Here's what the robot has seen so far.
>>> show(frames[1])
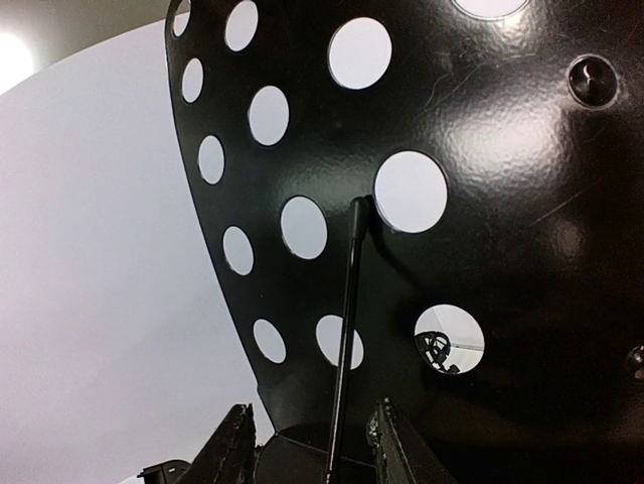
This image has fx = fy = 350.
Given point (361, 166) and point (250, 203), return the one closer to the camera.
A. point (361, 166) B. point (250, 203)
A

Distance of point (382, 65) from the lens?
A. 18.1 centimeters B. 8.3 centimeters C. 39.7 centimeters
B

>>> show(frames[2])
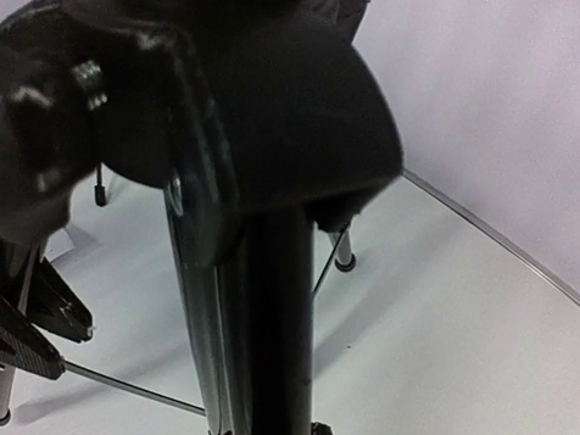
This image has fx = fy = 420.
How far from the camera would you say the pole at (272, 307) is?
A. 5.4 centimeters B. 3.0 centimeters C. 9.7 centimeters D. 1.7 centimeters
A

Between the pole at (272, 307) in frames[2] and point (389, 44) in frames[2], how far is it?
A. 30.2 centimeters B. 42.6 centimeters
B

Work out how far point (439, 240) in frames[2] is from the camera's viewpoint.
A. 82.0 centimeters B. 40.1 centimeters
B

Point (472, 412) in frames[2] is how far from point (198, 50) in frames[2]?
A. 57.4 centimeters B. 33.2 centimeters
B

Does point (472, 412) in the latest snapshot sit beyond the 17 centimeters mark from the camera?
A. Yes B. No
A

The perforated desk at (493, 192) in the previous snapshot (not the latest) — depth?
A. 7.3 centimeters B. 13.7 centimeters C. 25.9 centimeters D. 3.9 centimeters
A

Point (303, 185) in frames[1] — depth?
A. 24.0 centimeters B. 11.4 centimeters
B

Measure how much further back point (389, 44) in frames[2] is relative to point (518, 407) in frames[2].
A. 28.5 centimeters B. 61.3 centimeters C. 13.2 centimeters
C

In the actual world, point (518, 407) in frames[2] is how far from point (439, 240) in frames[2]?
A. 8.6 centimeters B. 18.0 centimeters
B

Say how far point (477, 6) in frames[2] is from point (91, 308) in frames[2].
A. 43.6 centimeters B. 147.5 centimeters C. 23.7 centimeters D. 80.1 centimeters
A

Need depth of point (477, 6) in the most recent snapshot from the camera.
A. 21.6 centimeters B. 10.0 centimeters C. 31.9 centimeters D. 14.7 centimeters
C

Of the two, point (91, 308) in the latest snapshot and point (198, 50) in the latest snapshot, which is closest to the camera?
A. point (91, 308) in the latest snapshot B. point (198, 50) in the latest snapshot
B

